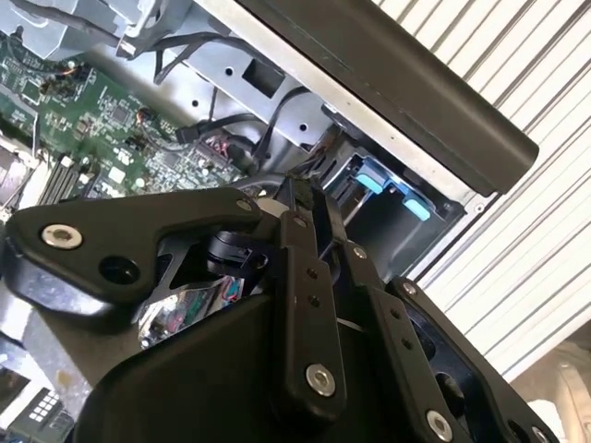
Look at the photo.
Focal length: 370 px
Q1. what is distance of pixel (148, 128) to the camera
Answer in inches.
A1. Looks like 13.2 inches.

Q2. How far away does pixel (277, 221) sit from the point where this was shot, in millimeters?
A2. Maybe 117 millimeters.

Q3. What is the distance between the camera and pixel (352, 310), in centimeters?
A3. Approximately 10.2 centimeters.

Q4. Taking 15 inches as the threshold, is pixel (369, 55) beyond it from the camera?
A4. no

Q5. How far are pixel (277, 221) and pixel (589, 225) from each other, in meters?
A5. I get 0.393 meters.

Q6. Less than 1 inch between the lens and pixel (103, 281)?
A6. no

